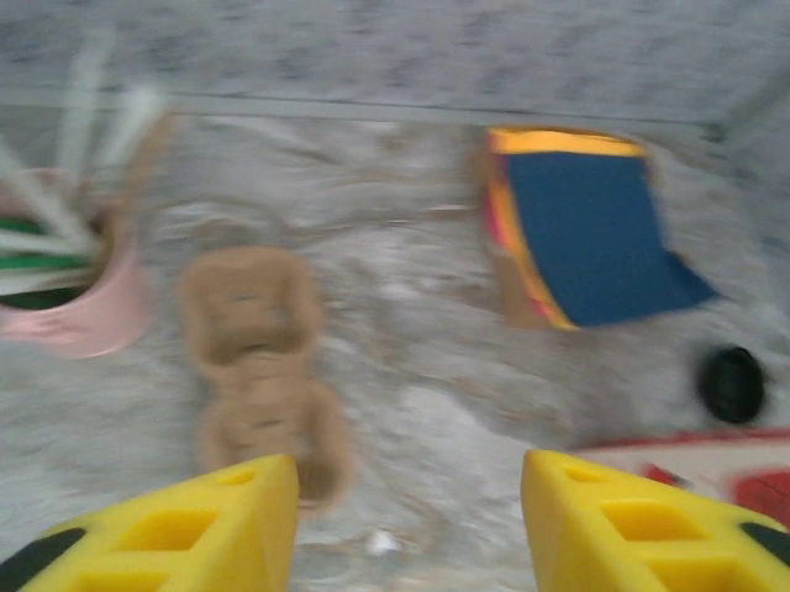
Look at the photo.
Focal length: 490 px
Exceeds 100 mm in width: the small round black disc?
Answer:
No
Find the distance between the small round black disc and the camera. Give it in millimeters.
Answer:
550
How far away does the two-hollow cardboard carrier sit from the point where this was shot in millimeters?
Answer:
361
